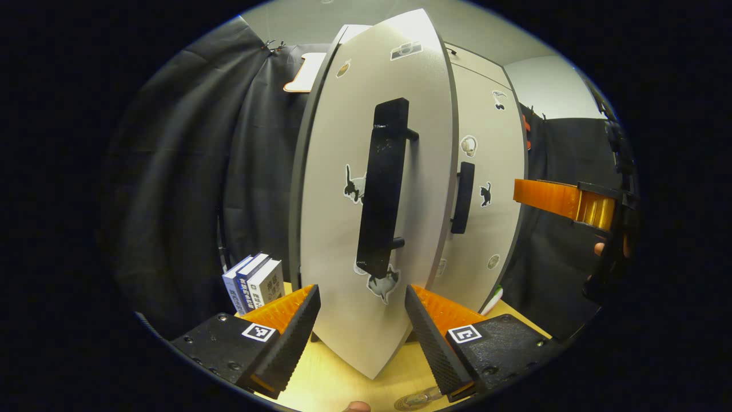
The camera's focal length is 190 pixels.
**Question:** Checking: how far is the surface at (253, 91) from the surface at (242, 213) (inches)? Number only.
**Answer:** 22.8

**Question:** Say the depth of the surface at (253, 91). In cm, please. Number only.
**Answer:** 50.0

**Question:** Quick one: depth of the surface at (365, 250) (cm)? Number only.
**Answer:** 14.6

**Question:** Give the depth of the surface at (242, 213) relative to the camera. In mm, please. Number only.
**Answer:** 587

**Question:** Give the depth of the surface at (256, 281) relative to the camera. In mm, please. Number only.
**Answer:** 357

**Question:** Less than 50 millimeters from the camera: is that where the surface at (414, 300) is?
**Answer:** No

